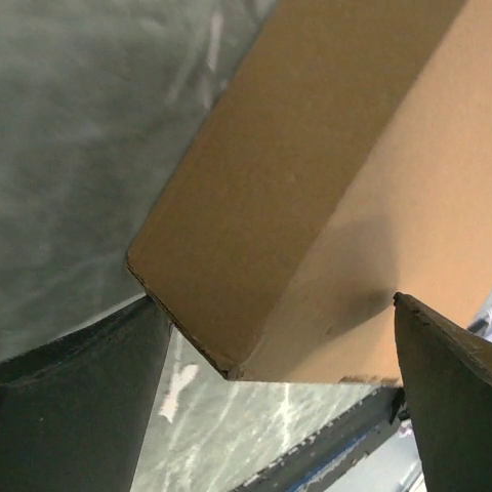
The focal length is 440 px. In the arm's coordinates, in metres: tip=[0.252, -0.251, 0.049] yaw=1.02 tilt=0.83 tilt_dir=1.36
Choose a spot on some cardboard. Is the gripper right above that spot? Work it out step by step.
Cardboard: pixel (398, 127)
Where the gripper would land: (281, 300)
Error right in the image ~ 0.021 m
Error up in the image ~ 0.062 m
Image right, in the arm's axes = (cos(yaw), sin(yaw)) = (cos(1.02), sin(1.02)) = (0.523, 0.852)
Image up, in the arm's axes = (-sin(yaw), cos(yaw)) = (-0.852, 0.523)
Move = error right * image right + error up * image up = 0.021 * (0.523, 0.852) + 0.062 * (-0.852, 0.523) = (-0.042, 0.050) m
Target = tip + move = (0.252, -0.251) + (-0.042, 0.050) = (0.210, -0.201) m
Distance to move = sqrt((-0.042)**2 + 0.050**2) = 0.065 m
Lined up (within 0.02 m)? 0.065 >= 0.02, so no
